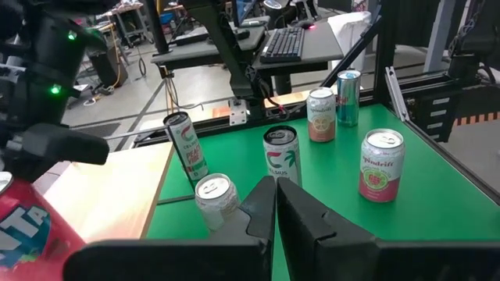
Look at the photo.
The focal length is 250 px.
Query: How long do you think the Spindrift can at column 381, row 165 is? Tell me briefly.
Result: close to 13.1 cm
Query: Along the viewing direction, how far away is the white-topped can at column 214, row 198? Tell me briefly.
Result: 36.6 cm, roughly.
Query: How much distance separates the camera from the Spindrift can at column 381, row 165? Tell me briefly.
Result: It's roughly 39.7 cm from the lens.
